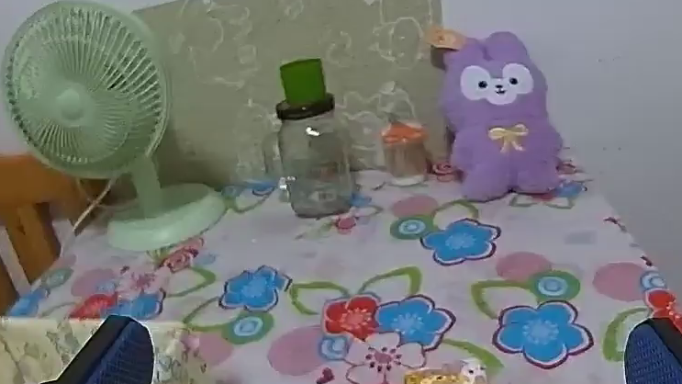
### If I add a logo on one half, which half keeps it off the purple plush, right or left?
left

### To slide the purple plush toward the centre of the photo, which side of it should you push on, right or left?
right

